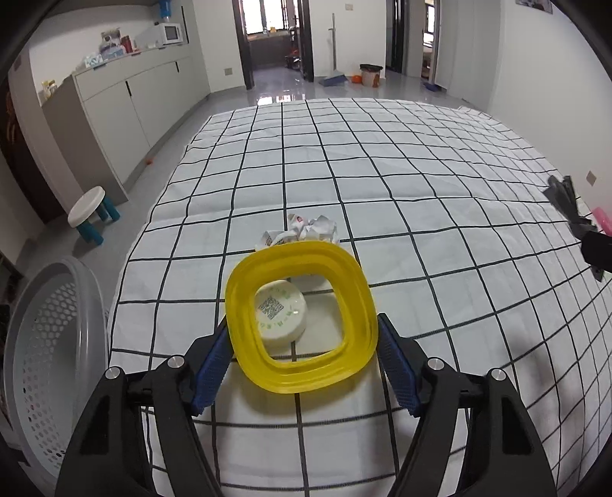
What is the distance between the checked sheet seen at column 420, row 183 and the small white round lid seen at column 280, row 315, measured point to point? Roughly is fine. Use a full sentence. As the crow flies, the checked sheet seen at column 420, row 183 to the small white round lid seen at column 280, row 315 is 18cm.
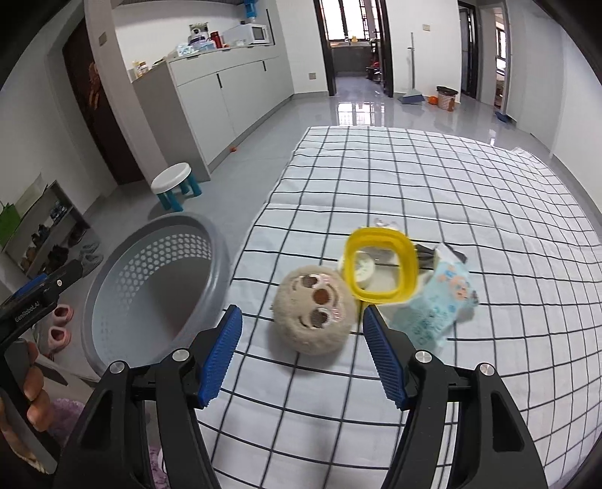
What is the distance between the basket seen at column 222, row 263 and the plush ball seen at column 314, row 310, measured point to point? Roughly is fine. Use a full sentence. As the crow flies, the basket seen at column 222, row 263 to the plush ball seen at column 314, row 310 is 12cm.
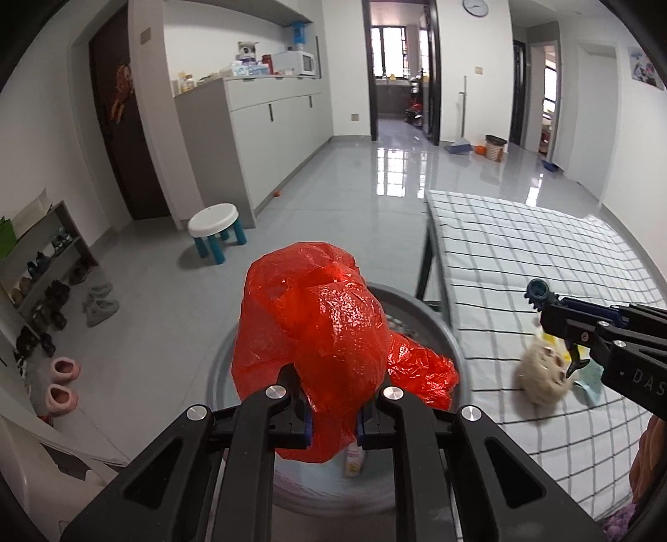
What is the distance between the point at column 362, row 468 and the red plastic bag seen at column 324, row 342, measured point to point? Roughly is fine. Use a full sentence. As the crow flies, the point at column 362, row 468 to the red plastic bag seen at column 324, row 342 is 40cm.
